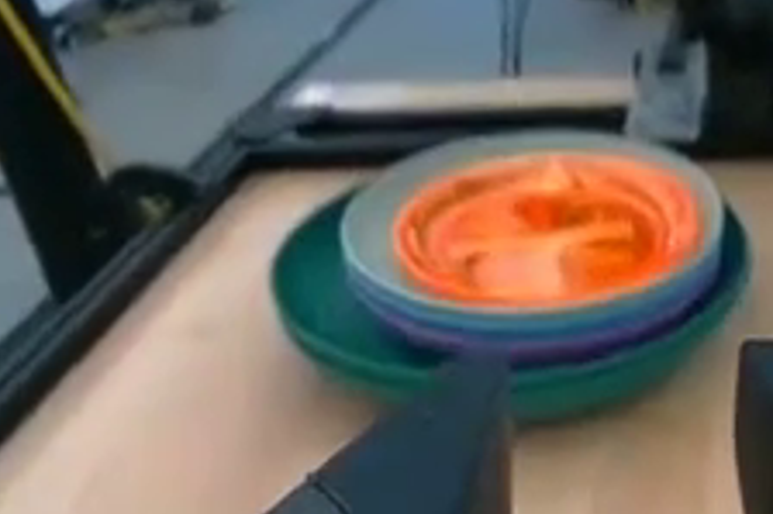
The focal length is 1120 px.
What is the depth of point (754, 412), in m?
0.104
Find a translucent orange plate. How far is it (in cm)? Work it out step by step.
Position in the image: (553, 232)
Edges: (395, 231), (702, 231)
Size in the image = 702 - 395 = 307 px
Physical size: about 16.1 cm
Depth = focal length * physical size / size in the image = 1120 * 16.1 / 307 = 58.7 cm
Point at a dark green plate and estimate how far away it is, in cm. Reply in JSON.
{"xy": [353, 346], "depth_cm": 56.2}
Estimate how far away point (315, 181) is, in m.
0.807
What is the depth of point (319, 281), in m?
0.610
